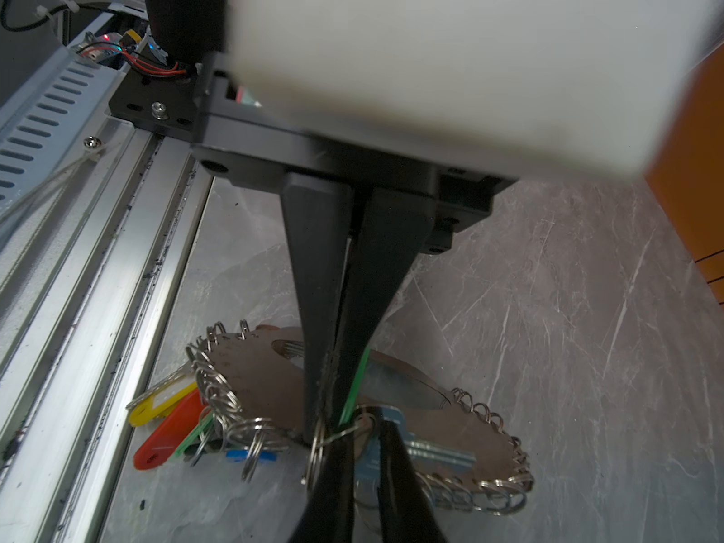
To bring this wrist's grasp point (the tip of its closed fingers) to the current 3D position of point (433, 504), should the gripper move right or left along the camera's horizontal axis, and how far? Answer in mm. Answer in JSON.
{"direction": "right", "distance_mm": 26}

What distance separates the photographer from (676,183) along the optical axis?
1.798 ft

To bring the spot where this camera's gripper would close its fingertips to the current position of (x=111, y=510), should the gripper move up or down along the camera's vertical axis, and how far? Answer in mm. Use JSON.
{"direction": "down", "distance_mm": 58}

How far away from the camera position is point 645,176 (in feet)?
1.946

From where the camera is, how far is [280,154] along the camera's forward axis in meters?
0.081

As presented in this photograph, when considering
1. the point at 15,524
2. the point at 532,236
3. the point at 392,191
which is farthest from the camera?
the point at 532,236

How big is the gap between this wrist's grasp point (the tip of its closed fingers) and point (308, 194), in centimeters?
7.0

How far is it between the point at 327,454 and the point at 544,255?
0.357 metres

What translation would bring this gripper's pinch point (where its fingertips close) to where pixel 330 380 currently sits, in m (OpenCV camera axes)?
(-0.010, -0.016, 0.001)

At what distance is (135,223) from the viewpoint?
0.695ft

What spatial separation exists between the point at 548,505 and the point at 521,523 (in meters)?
0.029

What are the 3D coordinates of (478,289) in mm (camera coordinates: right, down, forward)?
(112, 16, 292)

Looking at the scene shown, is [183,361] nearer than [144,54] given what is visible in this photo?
Yes

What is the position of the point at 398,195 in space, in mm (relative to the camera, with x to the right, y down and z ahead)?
(10, -20, 85)

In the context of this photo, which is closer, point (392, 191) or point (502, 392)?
point (392, 191)

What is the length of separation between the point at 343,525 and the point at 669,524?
1.151 ft

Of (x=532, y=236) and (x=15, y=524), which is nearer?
(x=15, y=524)

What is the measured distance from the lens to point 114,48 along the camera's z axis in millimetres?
261

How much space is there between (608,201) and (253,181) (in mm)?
572

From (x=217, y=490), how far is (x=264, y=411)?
0.297ft

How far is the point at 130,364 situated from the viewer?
178 millimetres

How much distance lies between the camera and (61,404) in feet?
0.528

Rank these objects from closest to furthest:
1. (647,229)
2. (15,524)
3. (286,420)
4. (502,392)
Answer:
(286,420), (15,524), (502,392), (647,229)

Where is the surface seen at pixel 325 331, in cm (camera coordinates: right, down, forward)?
(-1.1, 1.7, 9.3)

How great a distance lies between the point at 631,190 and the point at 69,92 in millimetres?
758

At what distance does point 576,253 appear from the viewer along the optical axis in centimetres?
37.7

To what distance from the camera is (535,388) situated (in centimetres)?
26.5
